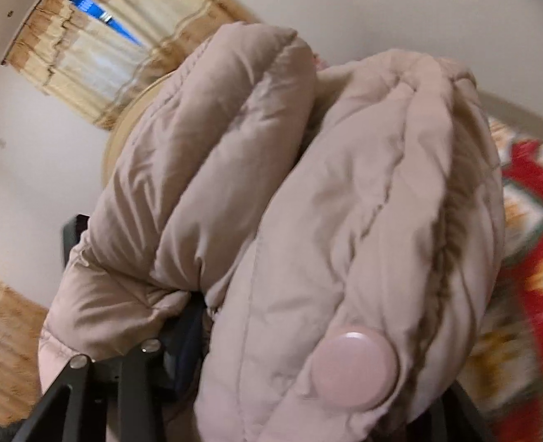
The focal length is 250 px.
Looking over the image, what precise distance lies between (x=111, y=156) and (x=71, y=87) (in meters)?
0.70

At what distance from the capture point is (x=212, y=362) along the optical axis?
70 millimetres

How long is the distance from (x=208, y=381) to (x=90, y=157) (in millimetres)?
2146

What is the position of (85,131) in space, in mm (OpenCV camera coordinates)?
(-1408, -716, 1485)

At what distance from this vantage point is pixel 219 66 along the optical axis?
83mm

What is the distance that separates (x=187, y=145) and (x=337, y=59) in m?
2.07

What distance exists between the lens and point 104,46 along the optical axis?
4.034ft

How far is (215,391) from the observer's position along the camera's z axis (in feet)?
0.21

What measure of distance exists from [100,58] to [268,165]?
2093 millimetres

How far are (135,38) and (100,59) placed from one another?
314 mm

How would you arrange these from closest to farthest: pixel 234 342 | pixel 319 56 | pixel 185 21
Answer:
pixel 234 342
pixel 185 21
pixel 319 56

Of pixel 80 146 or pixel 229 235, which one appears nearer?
pixel 229 235

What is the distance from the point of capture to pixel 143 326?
3.09 inches

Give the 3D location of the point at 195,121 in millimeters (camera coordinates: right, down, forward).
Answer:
(-26, -36, 83)

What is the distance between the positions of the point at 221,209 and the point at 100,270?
6.1 cm

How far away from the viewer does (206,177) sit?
84 millimetres

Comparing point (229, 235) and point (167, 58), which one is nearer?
point (229, 235)

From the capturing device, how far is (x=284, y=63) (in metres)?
0.08

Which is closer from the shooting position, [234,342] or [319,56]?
[234,342]

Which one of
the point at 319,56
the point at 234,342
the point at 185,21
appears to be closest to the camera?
the point at 234,342

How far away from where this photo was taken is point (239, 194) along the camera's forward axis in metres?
0.08

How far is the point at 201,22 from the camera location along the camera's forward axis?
1317 millimetres

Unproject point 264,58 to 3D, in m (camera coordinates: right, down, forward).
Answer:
(-0.002, -0.060, 0.080)
